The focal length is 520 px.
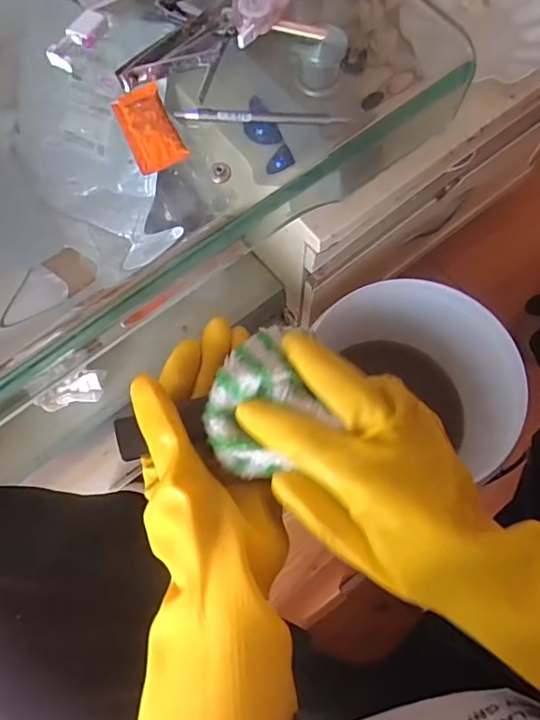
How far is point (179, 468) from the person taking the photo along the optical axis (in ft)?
0.920

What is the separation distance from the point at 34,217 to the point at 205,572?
0.582m

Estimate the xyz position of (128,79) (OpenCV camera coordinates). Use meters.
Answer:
(-0.111, -0.220, 0.410)

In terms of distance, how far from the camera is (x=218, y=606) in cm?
27.2

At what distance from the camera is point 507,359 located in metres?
0.604

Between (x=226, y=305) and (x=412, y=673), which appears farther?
(x=226, y=305)

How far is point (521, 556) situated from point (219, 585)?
0.168 m

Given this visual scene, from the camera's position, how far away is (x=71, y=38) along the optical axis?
0.426m

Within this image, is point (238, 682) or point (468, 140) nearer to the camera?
point (238, 682)

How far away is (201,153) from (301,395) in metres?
0.440

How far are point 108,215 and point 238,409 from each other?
45.3cm

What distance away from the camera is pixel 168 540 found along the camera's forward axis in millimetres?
282

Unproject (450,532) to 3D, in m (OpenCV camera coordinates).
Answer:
(0.093, 0.089, 0.270)

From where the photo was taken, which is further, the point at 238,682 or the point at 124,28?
the point at 124,28

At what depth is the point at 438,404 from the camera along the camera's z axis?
81.7cm

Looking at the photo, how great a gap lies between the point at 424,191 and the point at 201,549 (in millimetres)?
526

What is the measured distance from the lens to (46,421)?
2.150 ft

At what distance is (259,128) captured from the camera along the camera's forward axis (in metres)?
0.564

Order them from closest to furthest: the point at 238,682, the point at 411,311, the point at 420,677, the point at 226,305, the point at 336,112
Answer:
the point at 238,682 → the point at 420,677 → the point at 336,112 → the point at 411,311 → the point at 226,305

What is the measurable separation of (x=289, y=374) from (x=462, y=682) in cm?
32.8

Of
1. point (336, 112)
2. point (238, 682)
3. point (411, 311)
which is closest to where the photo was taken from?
point (238, 682)

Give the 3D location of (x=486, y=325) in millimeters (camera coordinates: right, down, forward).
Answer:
(252, -40, 611)

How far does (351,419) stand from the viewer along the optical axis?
0.905 feet
